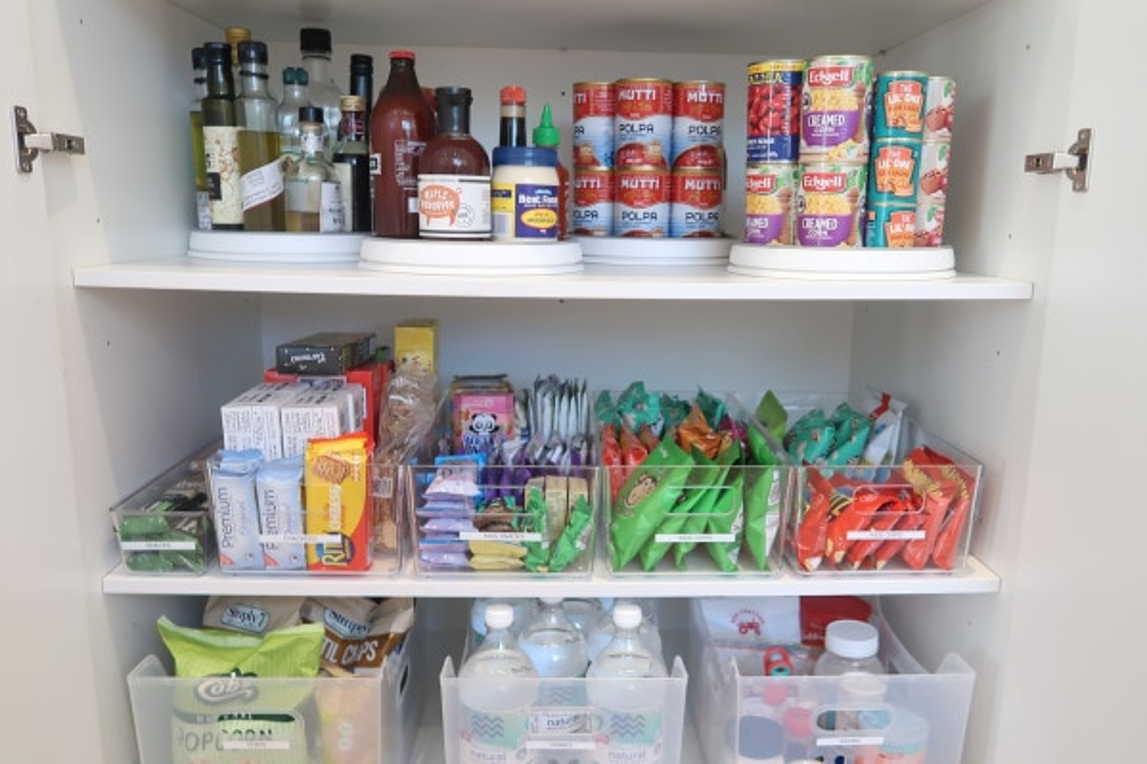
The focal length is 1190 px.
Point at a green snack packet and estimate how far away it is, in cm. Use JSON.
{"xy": [763, 498], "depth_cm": 136.4}
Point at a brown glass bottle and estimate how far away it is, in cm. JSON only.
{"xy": [399, 150], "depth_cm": 141.1}
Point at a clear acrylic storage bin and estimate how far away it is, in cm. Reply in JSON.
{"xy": [696, 510], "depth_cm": 136.3}
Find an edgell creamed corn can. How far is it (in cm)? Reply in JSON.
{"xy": [837, 108], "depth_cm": 131.6}
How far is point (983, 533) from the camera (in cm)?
141.1
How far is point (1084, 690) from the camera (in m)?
1.23
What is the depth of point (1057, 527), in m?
1.27
